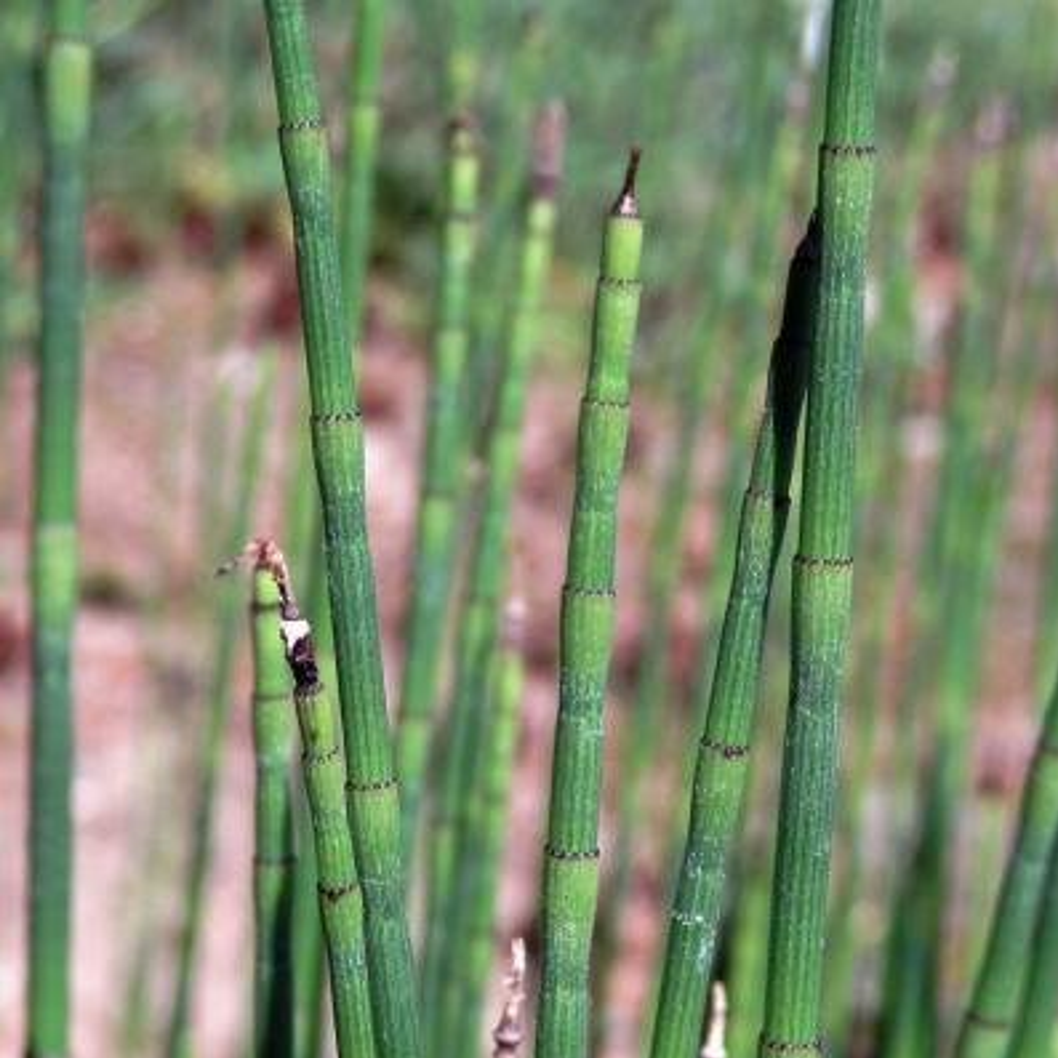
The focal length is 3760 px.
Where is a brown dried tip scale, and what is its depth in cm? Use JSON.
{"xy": [510, 1022], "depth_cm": 54.5}
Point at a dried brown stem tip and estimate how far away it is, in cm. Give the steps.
Location: (286, 608)
Endpoints: (257, 539), (315, 686)
Size in the image = √((315 − 257)² + (686 − 539)²) = 158 px
Physical size ≈ 2.2 cm
Distance = focal length × physical size / size in the image = 3760 × 2.2 / 158 = 52.4 cm
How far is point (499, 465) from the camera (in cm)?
72.5
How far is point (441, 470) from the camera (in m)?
0.708
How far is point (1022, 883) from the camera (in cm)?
67.4
